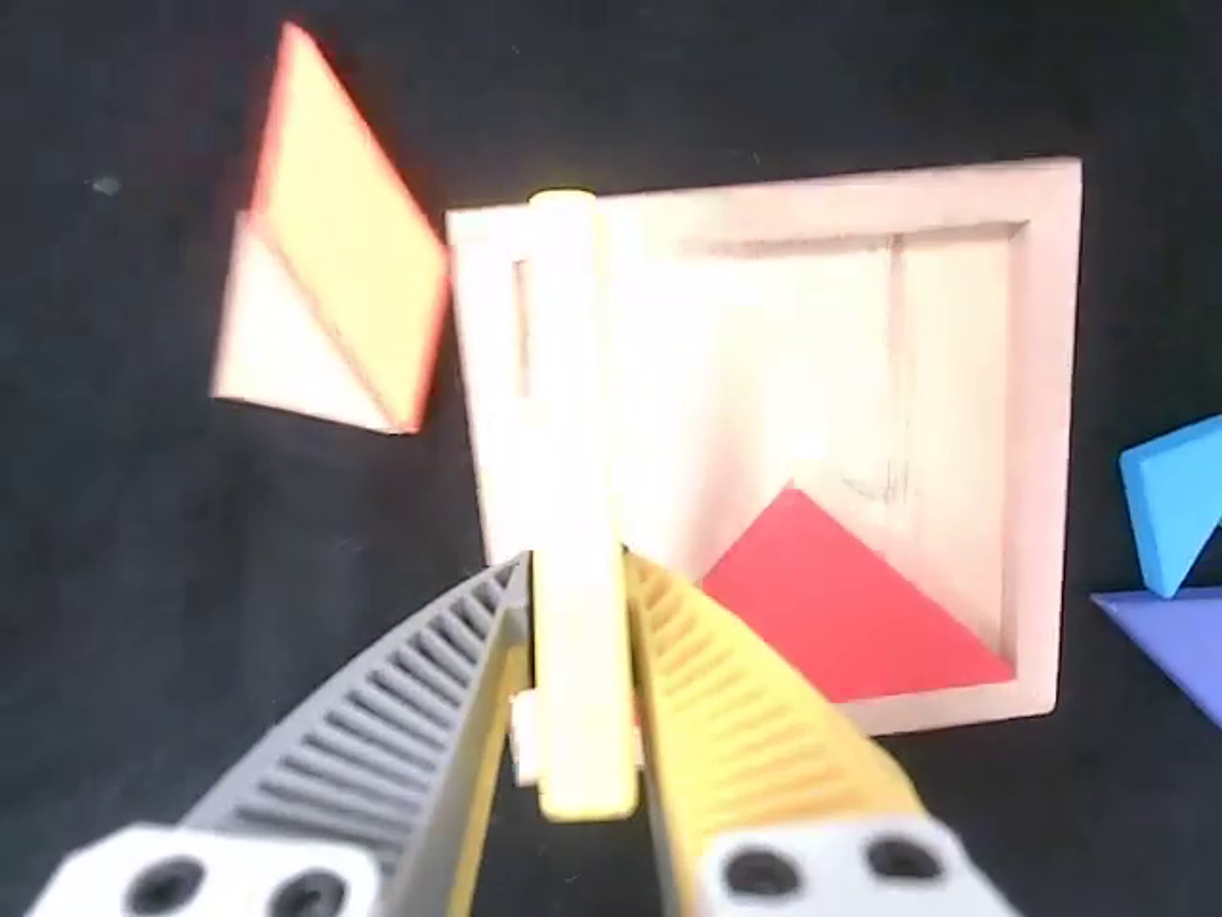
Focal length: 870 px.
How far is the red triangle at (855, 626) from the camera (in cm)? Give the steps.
True span ≈ 5.7 cm
Opposite edges: (743, 534), (933, 691)
Span in pixels = √((933 - 743)² + (691 - 534)²) = 246 px
Distance from the camera = focal length · true span / span in pixels = 870 · 5.7 / 246 = 20.2 cm
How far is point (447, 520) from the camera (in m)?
0.18
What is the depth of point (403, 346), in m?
0.18
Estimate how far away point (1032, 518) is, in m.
0.19
